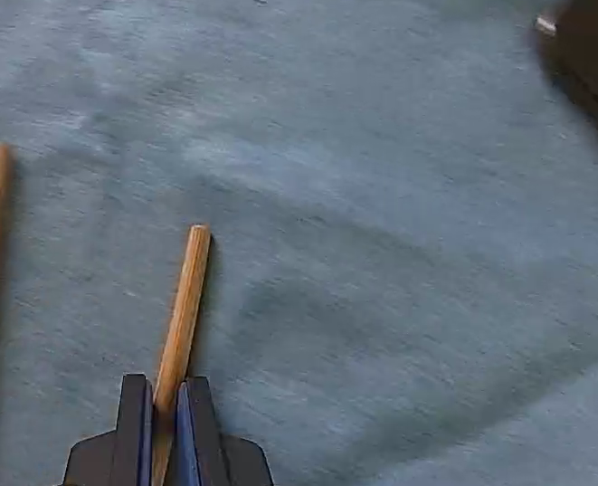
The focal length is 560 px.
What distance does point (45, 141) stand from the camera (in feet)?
0.43

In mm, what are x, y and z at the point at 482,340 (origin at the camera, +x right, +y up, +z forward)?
(45, -23, 127)

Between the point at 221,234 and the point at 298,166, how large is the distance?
0.080 ft

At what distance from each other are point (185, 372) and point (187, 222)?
0.04 meters

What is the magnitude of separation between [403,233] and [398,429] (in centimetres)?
4.5

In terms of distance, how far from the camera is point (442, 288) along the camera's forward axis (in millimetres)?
128

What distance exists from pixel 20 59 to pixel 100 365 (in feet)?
0.29

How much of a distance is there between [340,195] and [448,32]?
54 millimetres

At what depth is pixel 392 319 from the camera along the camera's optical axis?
128 millimetres

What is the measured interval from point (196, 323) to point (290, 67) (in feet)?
0.22

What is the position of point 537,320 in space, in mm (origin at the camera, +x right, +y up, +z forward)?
(60, -18, 128)

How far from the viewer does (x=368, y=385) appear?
0.13 metres

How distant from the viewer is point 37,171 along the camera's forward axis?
5.16 inches

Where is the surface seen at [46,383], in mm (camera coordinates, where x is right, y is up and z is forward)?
(-62, -36, 125)

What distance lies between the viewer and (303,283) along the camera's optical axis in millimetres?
128

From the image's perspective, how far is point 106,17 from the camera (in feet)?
0.45

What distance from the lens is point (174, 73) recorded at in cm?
13.4

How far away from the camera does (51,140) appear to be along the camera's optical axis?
132mm
